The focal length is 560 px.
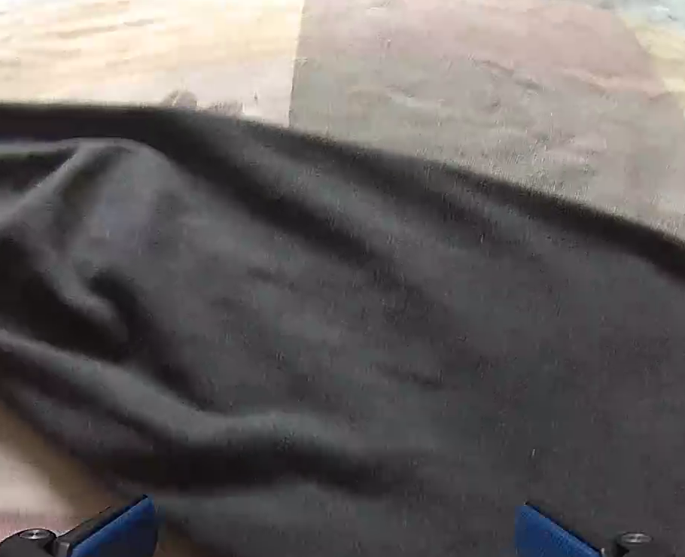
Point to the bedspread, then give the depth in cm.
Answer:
(472, 29), 32.9 cm

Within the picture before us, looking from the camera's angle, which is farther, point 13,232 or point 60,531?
point 13,232

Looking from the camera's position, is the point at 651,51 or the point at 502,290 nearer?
the point at 502,290

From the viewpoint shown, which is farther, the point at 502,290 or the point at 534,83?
the point at 534,83

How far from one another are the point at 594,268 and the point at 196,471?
0.172 m

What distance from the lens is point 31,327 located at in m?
0.188

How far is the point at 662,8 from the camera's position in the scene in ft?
1.343

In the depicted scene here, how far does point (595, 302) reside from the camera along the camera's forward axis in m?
0.207

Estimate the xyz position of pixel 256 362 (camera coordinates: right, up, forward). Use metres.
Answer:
(-0.029, -0.028, 0.185)

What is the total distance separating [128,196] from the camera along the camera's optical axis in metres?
0.226

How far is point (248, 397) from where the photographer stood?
0.579 feet

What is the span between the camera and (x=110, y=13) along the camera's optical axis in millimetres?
342

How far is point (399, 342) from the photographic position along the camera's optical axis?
0.192 m

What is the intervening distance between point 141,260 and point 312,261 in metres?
0.065

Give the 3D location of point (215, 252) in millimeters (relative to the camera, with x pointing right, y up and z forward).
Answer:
(-48, 11, 212)

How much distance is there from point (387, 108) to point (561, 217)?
0.331ft

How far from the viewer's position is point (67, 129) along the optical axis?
257mm

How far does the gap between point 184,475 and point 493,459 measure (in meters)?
0.098
